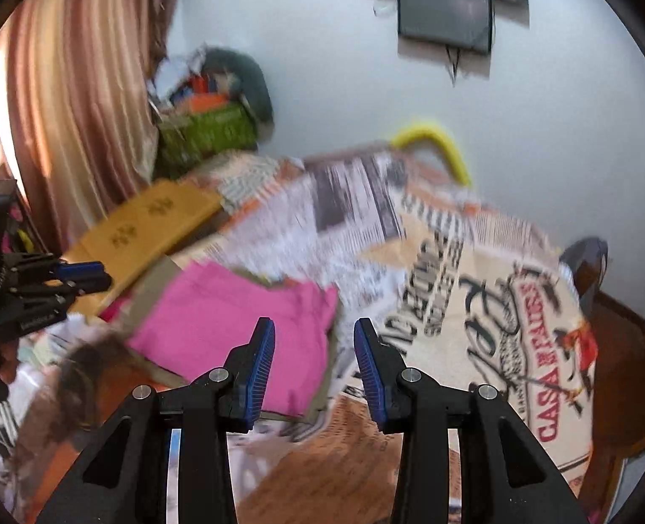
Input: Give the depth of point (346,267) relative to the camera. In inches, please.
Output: 16.2
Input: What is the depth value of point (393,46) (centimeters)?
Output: 84.9
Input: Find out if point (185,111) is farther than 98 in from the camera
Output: Nope
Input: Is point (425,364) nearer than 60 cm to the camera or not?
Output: Yep
